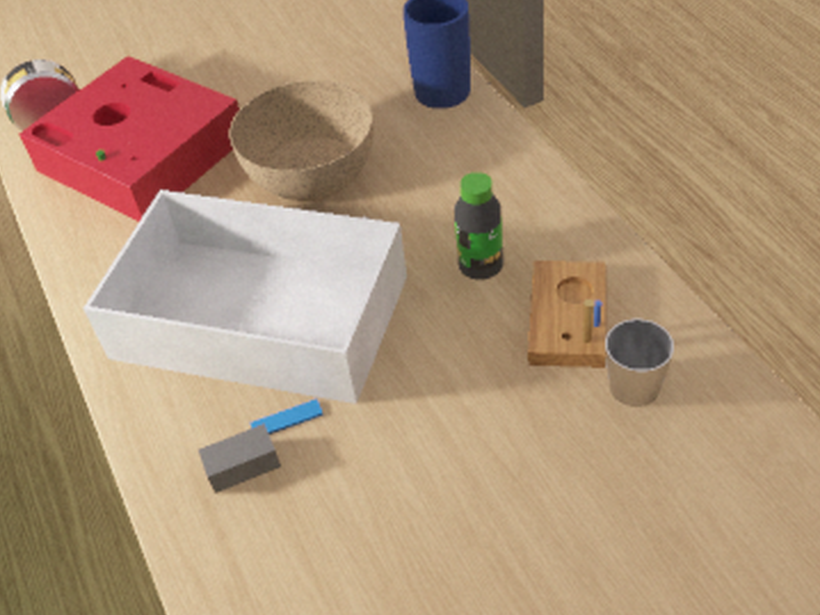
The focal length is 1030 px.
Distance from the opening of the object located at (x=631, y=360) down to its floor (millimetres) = 56 mm
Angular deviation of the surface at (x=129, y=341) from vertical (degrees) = 0°
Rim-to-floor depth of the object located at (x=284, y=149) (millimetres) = 61 mm
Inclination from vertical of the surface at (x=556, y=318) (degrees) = 90°
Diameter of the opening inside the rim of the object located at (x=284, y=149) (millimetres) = 149 mm
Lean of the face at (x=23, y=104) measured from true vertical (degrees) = 1°
